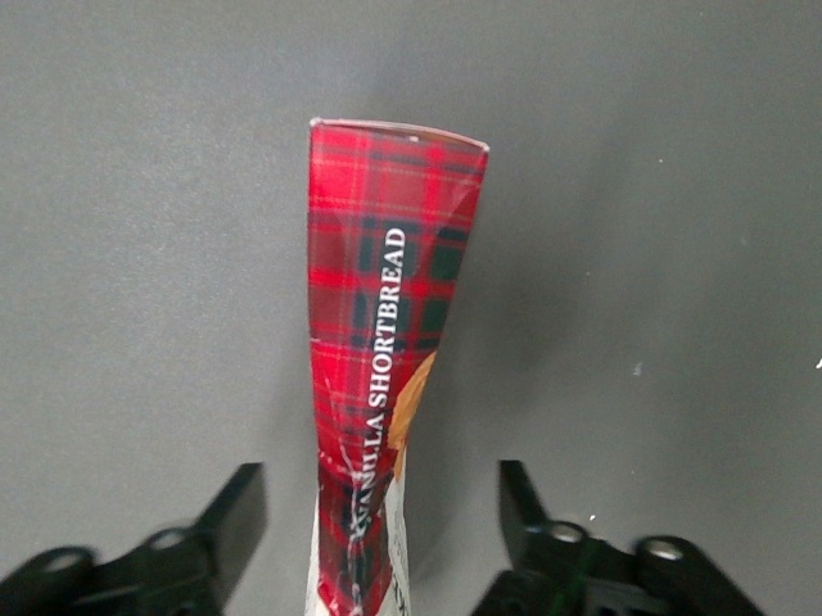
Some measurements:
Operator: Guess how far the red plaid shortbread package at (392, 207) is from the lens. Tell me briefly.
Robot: Roughly 4.5 inches from the viewpoint.
